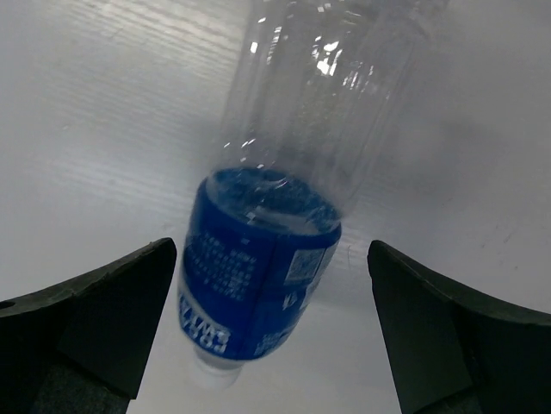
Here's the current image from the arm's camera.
What's the distance from the claw tips to the bottle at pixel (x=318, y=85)? A rough figure will do.
~79 mm.

